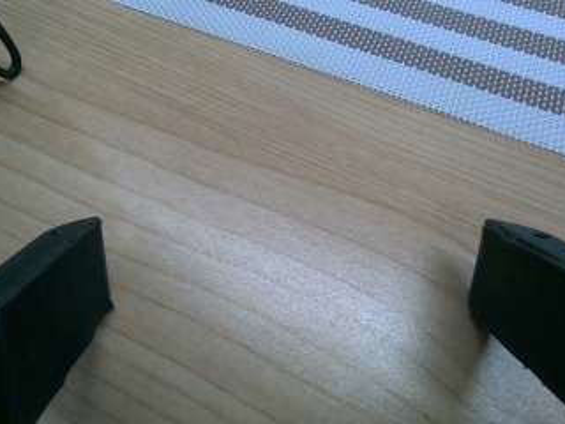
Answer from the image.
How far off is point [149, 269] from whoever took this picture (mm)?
around 99 mm
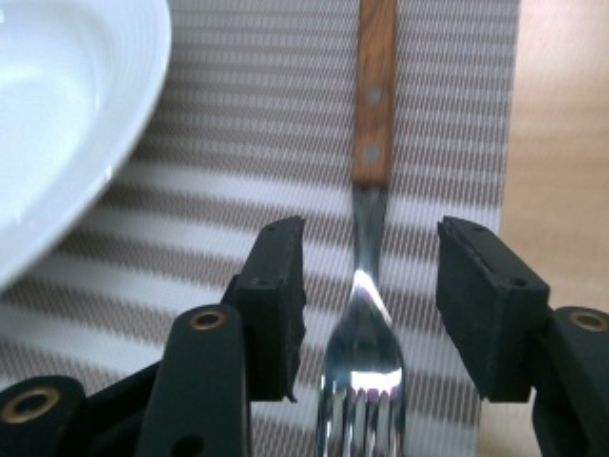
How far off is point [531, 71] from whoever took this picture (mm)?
around 157 mm
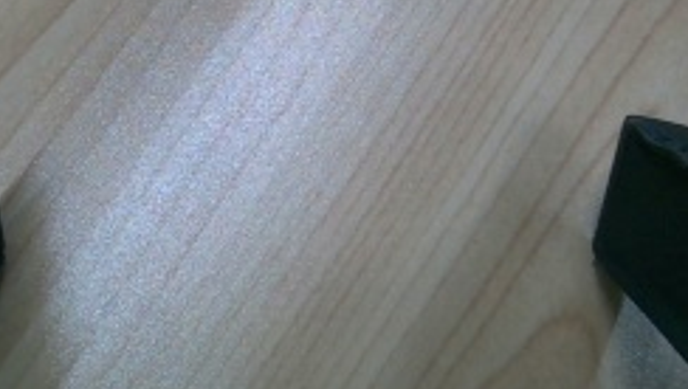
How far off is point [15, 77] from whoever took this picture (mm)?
around 109 mm
